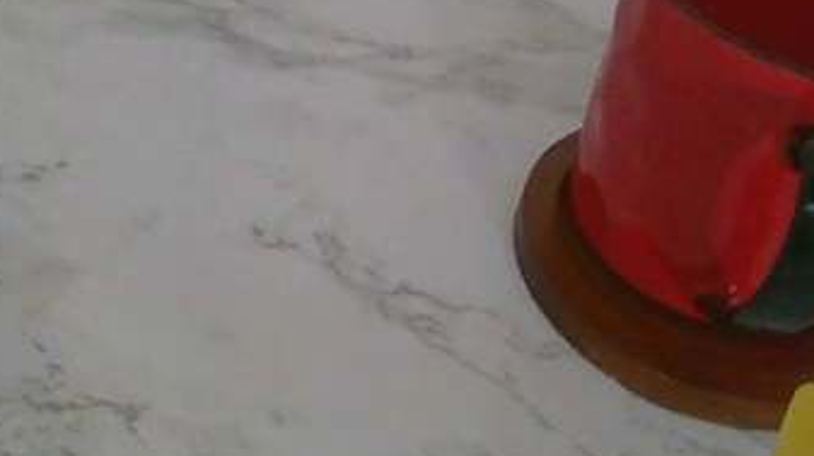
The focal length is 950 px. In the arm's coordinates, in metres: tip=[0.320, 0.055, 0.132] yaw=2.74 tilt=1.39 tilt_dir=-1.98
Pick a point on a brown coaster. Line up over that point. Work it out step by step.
Brown coaster: at (704, 346)
Spot straight below the gripper: below the picture
Gap right in the picture ≈ 0.112 m
Gap up in the picture ≈ 0.100 m
Picture right, in the arm's axes = (cos(yaw), sin(yaw)) = (cos(2.74), sin(2.74)) = (-0.920, 0.391)
Picture up, in the arm's axes = (-sin(yaw), cos(yaw)) = (-0.391, -0.920)
Move = gap right × picture right + gap up × picture up = 0.112 × (-0.920, 0.391) + 0.100 × (-0.391, -0.920) = (-0.142, -0.048) m
Target = tip + move = (0.320, 0.055) + (-0.142, -0.048) = (0.178, 0.007) m
Distance to move = √((-0.142)² + (-0.048)²) = 0.150 m
Lined up before moving (within 0.02 m)? 0.150 ≥ 0.02, so no
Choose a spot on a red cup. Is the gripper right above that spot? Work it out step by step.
Red cup: at (788, 104)
Spot straight below the gripper: below the picture
Gap right in the picture ≈ 0.103 m
Gap up in the picture ≈ 0.102 m
Picture right, in the arm's axes = (cos(yaw), sin(yaw)) = (cos(2.74), sin(2.74)) = (-0.920, 0.391)
Picture up, in the arm's axes = (-sin(yaw), cos(yaw)) = (-0.391, -0.920)
Move = gap right × picture right + gap up × picture up = 0.103 × (-0.920, 0.391) + 0.102 × (-0.391, -0.920) = (-0.135, -0.054) m
Target = tip + move = (0.320, 0.055) + (-0.135, -0.054) = (0.185, 0.001) m
Distance to move = √((-0.135)² + (-0.054)²) = 0.145 m
Lined up (within 0.02 m)? 0.145 ≥ 0.02, so no
